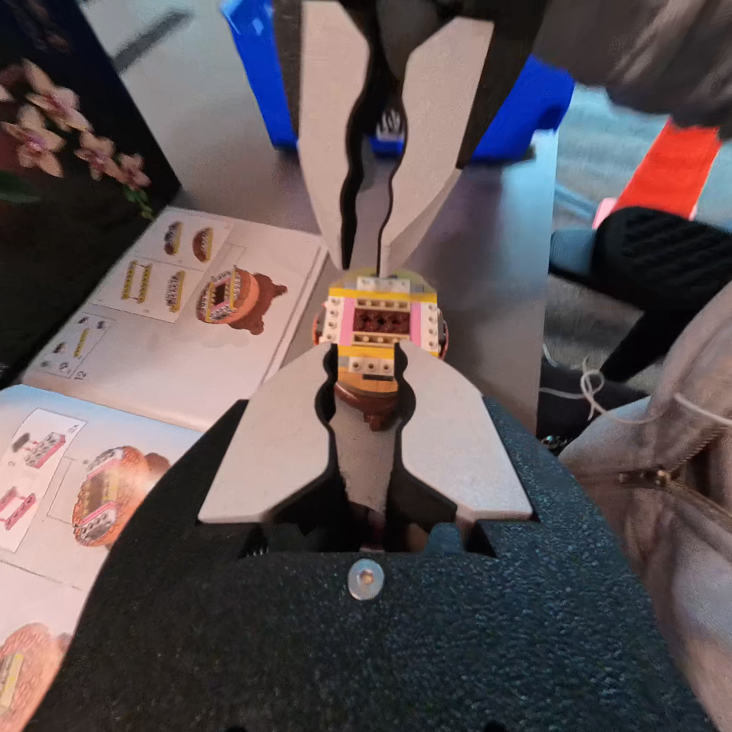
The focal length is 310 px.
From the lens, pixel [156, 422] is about 21.2 centimeters away.
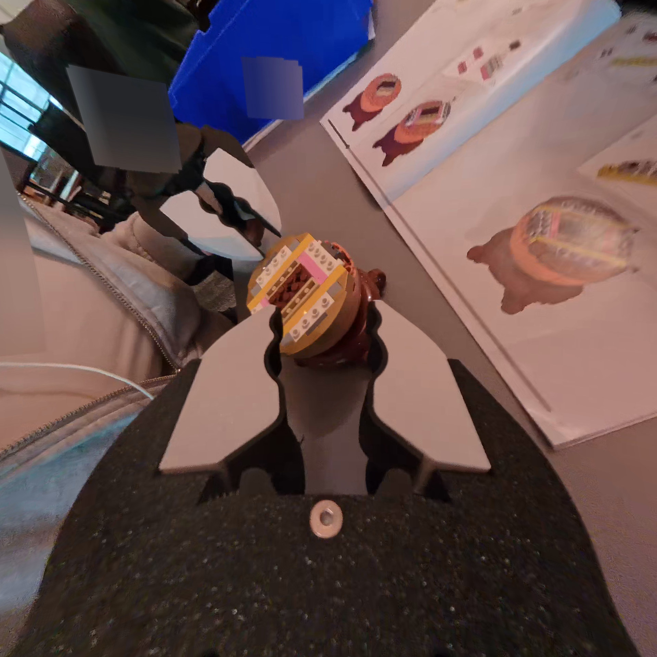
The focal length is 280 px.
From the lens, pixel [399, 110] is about 26.1 centimeters away.
